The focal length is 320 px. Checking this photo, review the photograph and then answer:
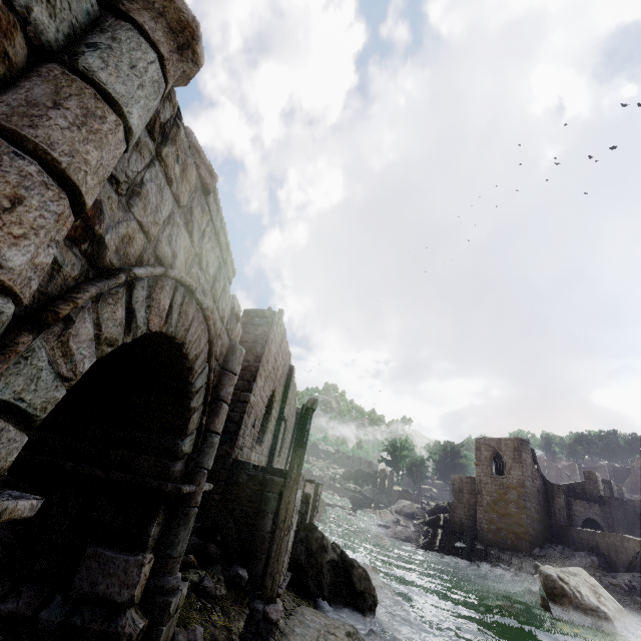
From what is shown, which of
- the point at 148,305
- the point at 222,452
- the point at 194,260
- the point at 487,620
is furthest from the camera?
the point at 487,620

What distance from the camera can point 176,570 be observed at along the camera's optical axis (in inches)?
213

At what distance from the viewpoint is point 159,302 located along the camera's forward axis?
3527 mm

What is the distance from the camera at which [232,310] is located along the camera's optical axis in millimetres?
6691

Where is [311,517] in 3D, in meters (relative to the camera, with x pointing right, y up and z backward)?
(-0.68, -15.76, -25.67)

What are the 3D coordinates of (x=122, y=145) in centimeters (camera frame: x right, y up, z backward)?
(-130, 115, -210)

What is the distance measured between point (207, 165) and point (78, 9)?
214 centimetres

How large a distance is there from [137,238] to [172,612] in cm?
580

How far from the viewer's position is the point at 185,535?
5.59 meters

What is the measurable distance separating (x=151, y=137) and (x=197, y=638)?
7.82 meters

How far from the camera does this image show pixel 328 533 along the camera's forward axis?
1142 inches

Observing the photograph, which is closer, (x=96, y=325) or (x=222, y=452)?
(x=96, y=325)

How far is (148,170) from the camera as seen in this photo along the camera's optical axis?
9.49ft

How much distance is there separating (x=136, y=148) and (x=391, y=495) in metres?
72.2

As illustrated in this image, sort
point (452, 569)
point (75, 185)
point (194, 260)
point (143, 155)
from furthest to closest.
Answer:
point (452, 569), point (194, 260), point (143, 155), point (75, 185)

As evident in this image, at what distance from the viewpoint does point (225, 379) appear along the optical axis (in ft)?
22.1

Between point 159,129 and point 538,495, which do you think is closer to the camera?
point 159,129

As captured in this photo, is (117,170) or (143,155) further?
(143,155)

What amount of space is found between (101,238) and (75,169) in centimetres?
86

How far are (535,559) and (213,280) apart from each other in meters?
40.9

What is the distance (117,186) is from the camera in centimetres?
254

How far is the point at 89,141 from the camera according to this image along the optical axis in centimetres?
181

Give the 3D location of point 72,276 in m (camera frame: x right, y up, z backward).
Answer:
(-1.77, 0.31, -2.29)
